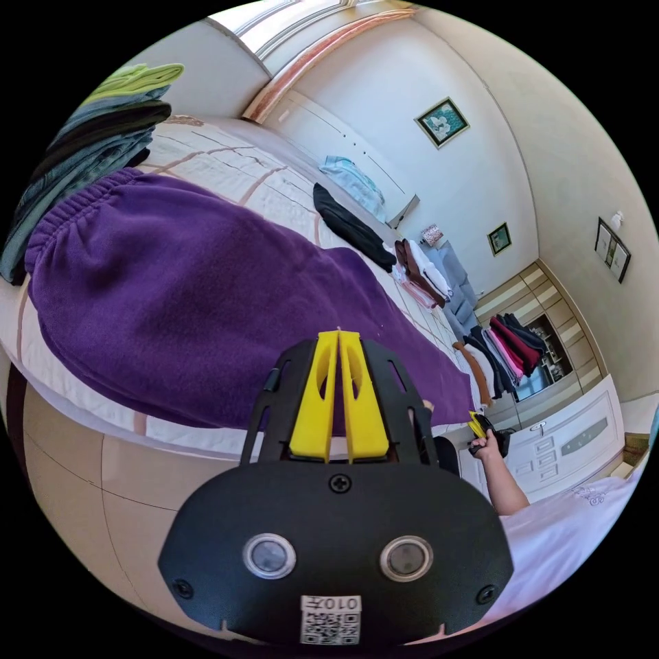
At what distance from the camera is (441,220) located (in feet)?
8.248

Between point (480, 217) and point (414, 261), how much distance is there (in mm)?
3159

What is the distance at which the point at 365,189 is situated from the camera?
5.841ft

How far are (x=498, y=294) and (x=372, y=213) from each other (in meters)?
4.290

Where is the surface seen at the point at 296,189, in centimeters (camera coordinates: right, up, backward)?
(-13.7, 56.9, -61.2)

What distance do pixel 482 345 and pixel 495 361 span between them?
131mm

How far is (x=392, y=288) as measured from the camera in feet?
2.454

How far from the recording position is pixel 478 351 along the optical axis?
3.266ft

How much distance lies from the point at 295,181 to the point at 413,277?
2.276 feet

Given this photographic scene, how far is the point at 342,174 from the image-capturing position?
159.7 cm

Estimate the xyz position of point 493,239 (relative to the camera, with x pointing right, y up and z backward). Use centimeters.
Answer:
(318.5, 191.1, -269.4)

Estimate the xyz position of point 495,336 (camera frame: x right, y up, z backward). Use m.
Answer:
(0.972, -0.002, -0.899)

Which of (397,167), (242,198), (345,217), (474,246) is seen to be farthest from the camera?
(474,246)

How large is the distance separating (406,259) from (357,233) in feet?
1.067

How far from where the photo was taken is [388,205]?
2.320 m

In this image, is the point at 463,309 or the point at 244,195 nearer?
the point at 244,195

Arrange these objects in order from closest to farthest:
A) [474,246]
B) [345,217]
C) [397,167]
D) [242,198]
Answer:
[242,198] → [345,217] → [397,167] → [474,246]

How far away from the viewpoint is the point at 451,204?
2263 millimetres

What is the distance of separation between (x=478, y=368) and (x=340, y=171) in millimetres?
2162

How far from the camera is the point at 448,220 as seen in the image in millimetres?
2510

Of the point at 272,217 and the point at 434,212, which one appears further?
the point at 434,212

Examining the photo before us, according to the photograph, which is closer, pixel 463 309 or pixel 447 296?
pixel 447 296

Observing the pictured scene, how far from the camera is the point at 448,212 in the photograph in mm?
2388
